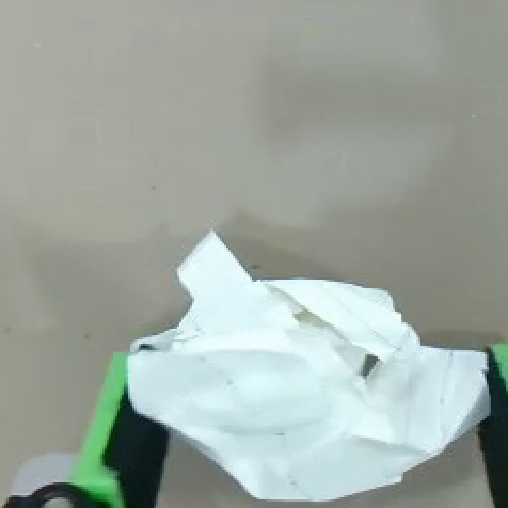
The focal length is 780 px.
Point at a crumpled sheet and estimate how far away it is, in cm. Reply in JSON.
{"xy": [282, 393], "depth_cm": 12.1}
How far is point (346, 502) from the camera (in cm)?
15.6
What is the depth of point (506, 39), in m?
0.140
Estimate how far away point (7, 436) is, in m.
0.164
